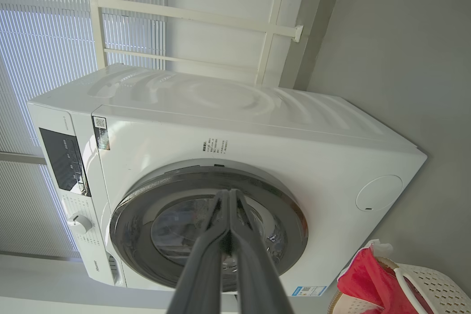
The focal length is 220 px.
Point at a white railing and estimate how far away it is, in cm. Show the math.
Location: (269, 27)
Opposite edges: (94, 42), (271, 42)
Apparent size = 271 − 94 = 177 px
Actual size ≈ 80.4 cm
Distance = focal length × actual size ÷ apparent size = 220 × 80.4 ÷ 177 = 99.9 cm
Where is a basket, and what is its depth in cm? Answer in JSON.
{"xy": [449, 298], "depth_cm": 29.9}
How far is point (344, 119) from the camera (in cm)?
51.4
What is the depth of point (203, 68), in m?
1.109
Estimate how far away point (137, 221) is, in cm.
47.7
